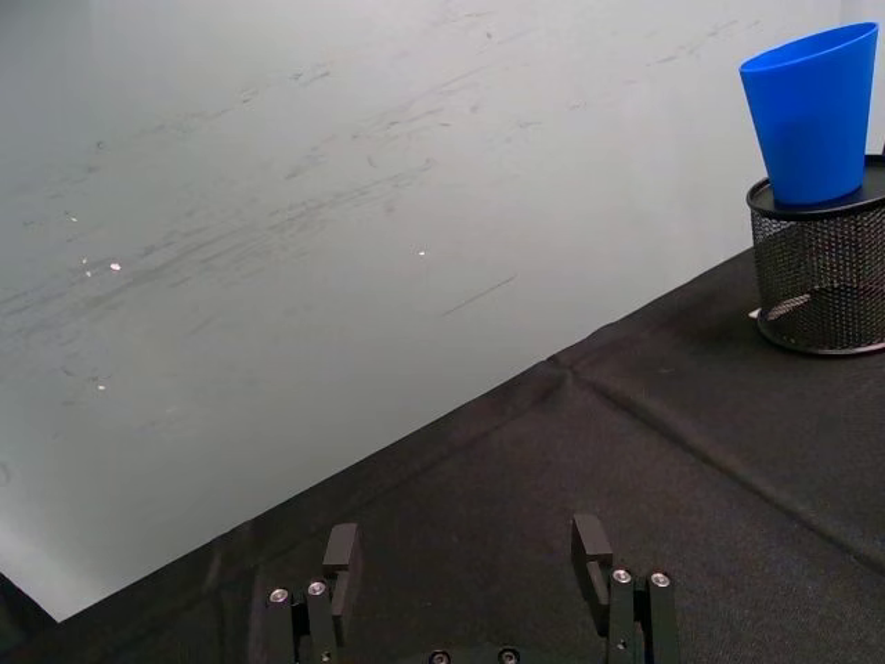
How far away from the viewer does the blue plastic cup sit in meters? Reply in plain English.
The depth is 0.282 m.
